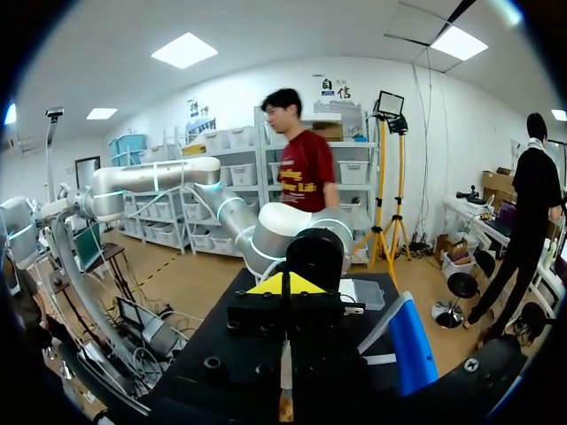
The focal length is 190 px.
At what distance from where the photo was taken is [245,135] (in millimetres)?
1854

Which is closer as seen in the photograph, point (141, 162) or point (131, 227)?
point (141, 162)

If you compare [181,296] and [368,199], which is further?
[368,199]

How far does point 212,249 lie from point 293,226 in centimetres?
222.7

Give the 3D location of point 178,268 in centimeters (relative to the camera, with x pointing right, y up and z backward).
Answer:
(-141.3, -80.4, -204.6)

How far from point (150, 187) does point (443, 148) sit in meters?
2.968

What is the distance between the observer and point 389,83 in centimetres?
174.1

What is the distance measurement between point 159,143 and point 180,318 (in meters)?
2.879

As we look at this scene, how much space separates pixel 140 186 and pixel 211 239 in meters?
1.896

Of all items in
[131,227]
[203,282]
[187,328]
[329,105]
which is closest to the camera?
[187,328]

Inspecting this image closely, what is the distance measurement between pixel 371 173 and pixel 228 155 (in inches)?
71.25

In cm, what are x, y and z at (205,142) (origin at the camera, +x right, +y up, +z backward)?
(-95.0, 74.2, -193.3)

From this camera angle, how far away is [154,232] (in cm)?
253.6

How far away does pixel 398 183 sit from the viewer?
6.691ft

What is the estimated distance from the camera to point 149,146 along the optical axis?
2.714 meters

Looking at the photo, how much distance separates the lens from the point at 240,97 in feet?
7.190

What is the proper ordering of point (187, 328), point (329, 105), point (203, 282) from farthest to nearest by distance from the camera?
point (329, 105), point (203, 282), point (187, 328)

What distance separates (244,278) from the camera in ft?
2.535

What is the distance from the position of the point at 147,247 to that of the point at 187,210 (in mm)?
1382

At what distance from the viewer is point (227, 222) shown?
0.490m

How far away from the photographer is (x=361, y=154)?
2026mm

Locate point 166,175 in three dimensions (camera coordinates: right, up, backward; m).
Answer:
(-0.398, 0.103, -0.518)

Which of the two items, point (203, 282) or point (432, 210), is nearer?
point (203, 282)
